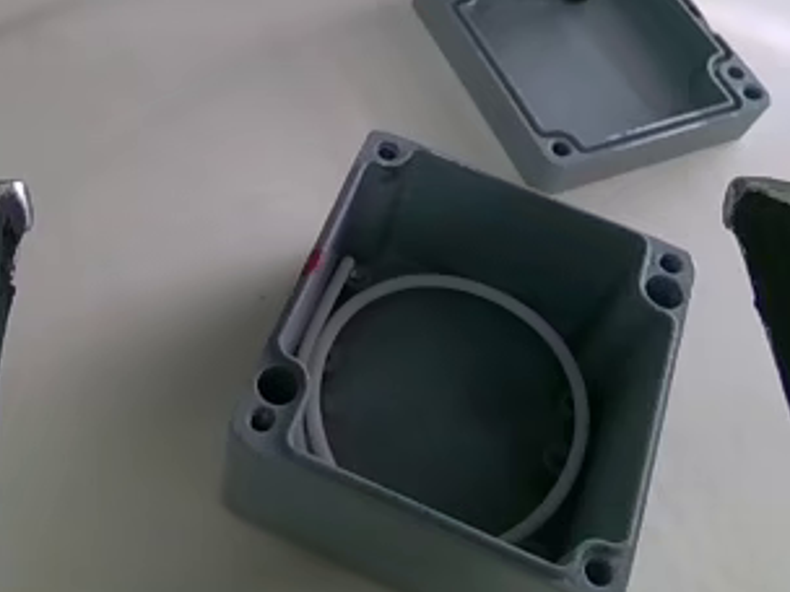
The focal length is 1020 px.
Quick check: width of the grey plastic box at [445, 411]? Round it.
roughly 7 centimeters
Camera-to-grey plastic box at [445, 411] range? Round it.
roughly 21 centimeters
